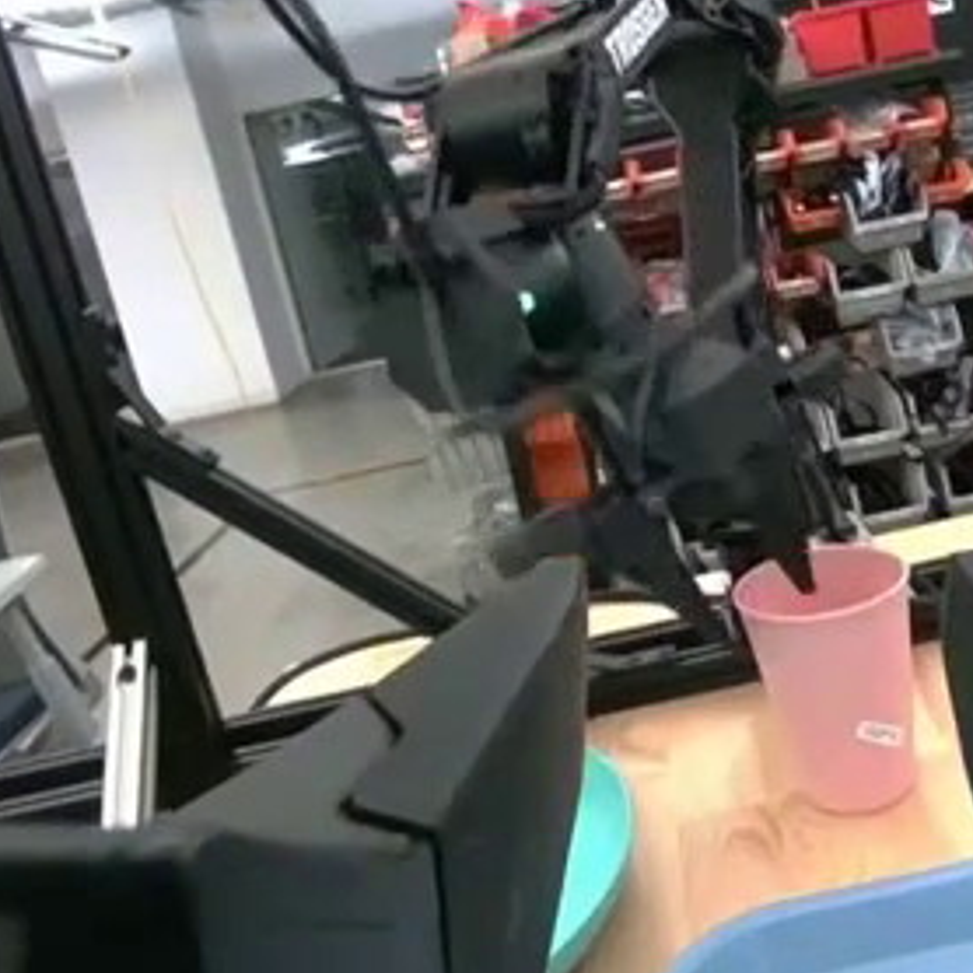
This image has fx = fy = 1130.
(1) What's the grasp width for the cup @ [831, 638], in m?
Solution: 0.066m
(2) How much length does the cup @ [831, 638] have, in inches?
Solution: 4.7in
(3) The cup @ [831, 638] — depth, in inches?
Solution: 19.3in
